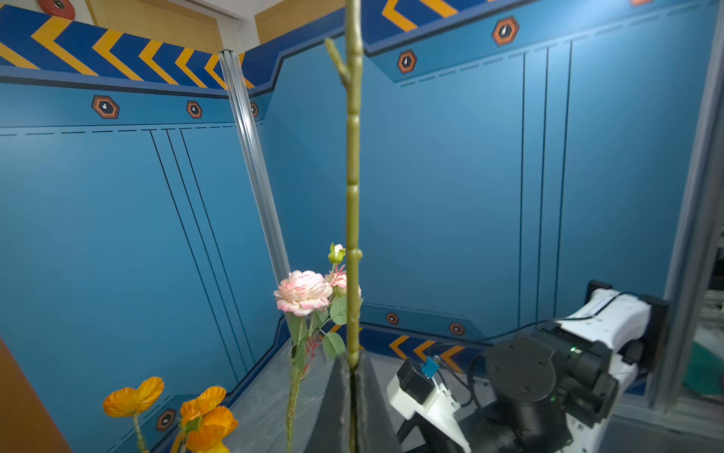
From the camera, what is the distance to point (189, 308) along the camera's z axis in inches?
26.74

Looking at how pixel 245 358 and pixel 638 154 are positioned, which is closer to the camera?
pixel 638 154

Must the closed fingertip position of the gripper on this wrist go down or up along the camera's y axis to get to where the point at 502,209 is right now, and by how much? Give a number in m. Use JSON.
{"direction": "up", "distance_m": 0.077}

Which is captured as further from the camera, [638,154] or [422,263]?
[422,263]

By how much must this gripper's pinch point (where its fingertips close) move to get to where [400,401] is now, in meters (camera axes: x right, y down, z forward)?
(0.053, 0.132, 0.182)

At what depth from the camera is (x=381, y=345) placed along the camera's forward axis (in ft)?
2.902

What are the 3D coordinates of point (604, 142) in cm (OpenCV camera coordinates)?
(48.0, -14.1, 48.2)

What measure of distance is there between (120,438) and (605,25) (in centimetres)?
120.7

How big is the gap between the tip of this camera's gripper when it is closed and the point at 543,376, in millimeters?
239

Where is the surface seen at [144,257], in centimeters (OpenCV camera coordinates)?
(-48.5, 7.8, 59.1)

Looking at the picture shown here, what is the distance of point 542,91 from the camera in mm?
499

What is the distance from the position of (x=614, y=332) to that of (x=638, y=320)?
0.071 m

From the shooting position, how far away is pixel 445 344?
0.775 meters

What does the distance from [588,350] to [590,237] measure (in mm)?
353

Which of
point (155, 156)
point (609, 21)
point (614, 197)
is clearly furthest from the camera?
point (155, 156)

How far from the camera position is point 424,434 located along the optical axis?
33.7 centimetres

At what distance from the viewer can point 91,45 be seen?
511 millimetres

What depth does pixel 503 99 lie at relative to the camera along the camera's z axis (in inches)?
20.85

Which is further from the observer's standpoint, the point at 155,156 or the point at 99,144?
the point at 155,156

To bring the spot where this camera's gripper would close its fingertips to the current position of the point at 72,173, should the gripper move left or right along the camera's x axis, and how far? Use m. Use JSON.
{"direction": "left", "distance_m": 0.537}

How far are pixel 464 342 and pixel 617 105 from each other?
0.619m

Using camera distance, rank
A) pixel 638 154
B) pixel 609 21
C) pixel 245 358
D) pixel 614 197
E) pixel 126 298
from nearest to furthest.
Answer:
pixel 609 21 → pixel 638 154 → pixel 614 197 → pixel 126 298 → pixel 245 358

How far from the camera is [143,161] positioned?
592 mm

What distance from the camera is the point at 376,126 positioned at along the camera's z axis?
66.1cm

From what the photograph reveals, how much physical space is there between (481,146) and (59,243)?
865mm

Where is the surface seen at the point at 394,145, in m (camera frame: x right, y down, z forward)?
(0.107, -0.184, 0.657)

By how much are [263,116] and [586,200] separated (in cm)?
86.2
